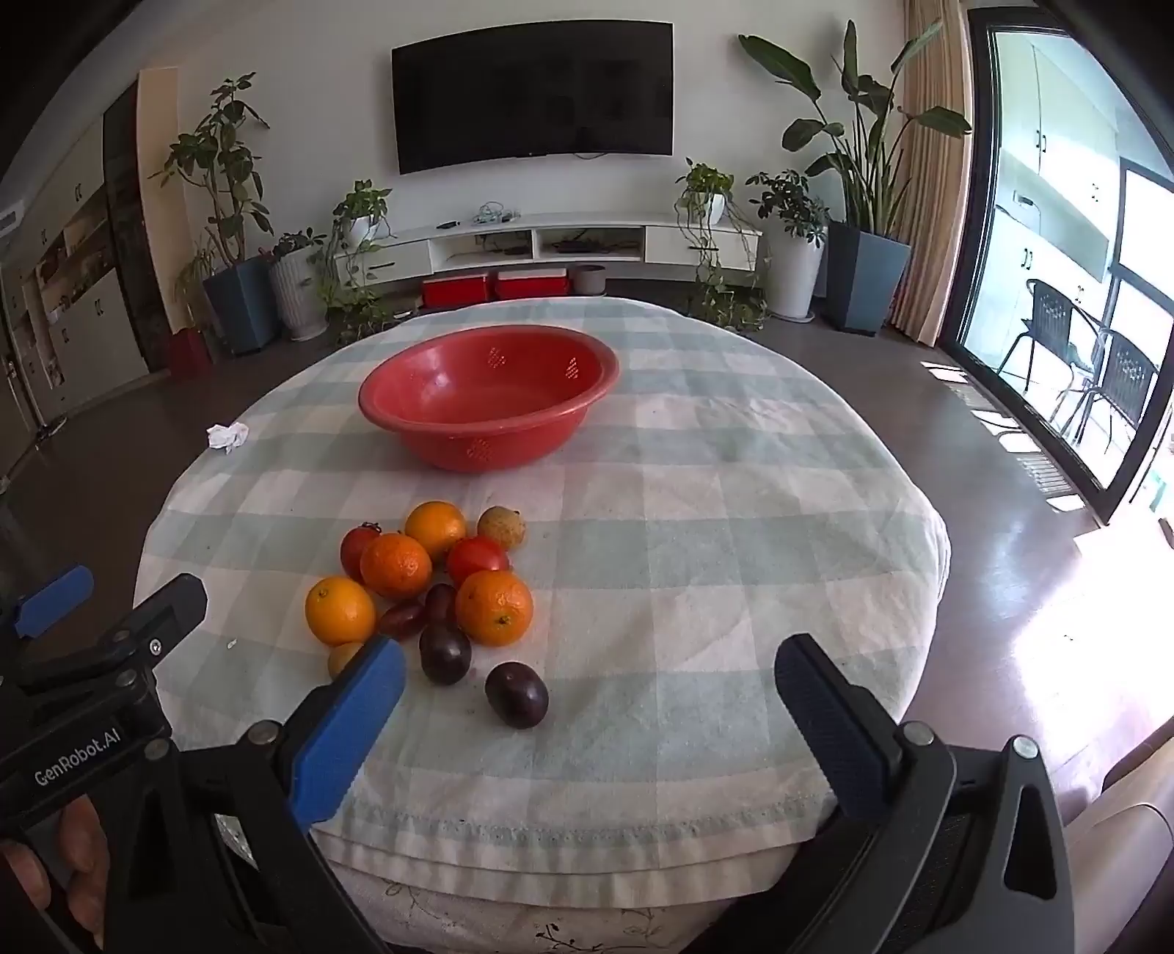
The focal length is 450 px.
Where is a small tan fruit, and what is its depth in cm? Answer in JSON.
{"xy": [503, 525], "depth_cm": 25.3}
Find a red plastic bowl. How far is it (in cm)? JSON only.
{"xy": [478, 398], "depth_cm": 39.3}
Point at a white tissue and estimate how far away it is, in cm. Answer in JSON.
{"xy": [221, 439], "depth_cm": 34.2}
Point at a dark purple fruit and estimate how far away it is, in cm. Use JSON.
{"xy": [515, 690], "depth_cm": 17.6}
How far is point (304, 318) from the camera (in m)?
1.873
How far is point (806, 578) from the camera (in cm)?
24.3
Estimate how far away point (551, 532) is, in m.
0.277
